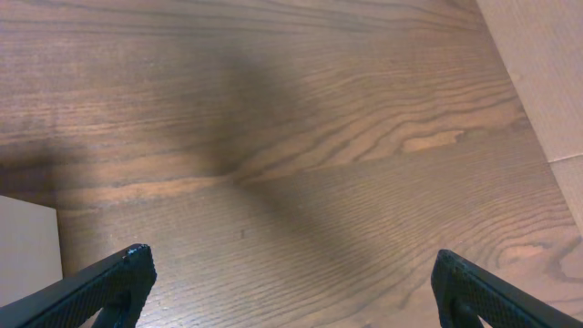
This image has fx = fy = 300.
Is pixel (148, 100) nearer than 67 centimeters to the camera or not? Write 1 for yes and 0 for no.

1

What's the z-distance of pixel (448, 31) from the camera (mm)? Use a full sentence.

Pixel (448, 31) is at a depth of 506 millimeters.

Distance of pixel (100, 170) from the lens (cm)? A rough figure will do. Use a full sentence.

The distance between the lens and pixel (100, 170) is 29 centimeters.

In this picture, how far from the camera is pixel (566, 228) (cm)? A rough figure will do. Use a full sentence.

Pixel (566, 228) appears at a camera distance of 45 centimeters.

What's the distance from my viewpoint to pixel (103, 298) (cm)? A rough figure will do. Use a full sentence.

The estimated depth of pixel (103, 298) from the camera is 7 centimeters.

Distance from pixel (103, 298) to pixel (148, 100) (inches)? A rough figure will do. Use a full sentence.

Pixel (103, 298) lies at a distance from pixel (148, 100) of about 11 inches.

